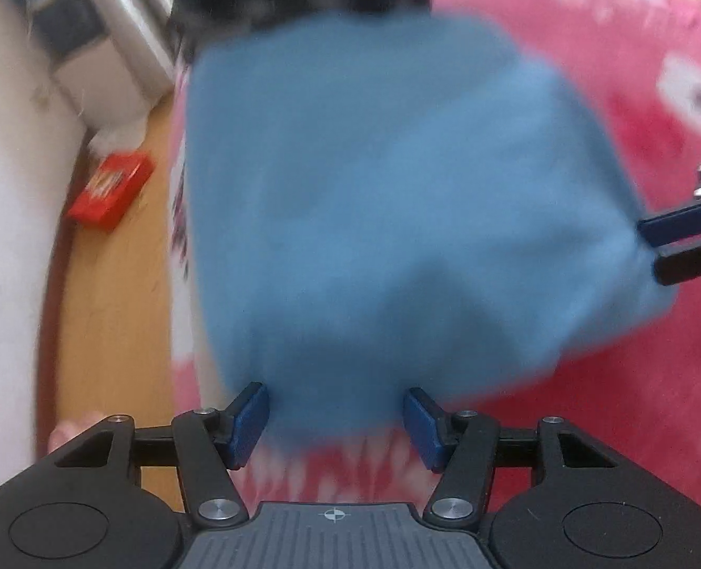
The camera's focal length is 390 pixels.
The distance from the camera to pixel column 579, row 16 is 36.9 centimetres.
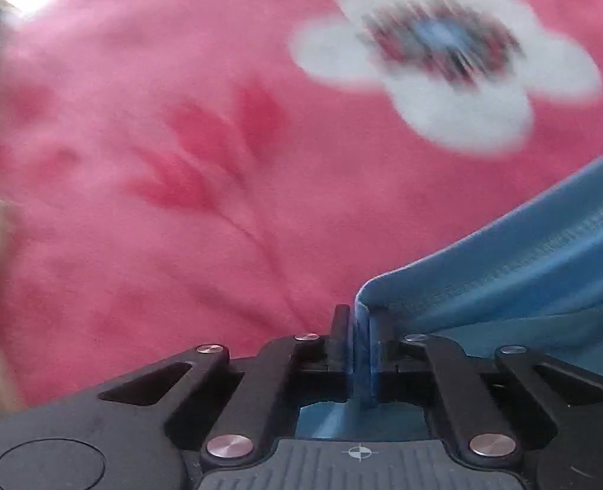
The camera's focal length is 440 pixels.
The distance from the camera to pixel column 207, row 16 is 37.5 centimetres.
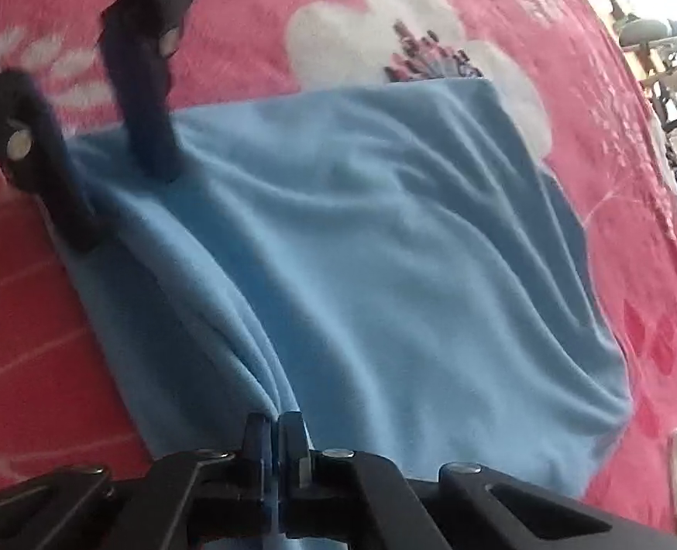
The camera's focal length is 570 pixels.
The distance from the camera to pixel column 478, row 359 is 24.3 centimetres.
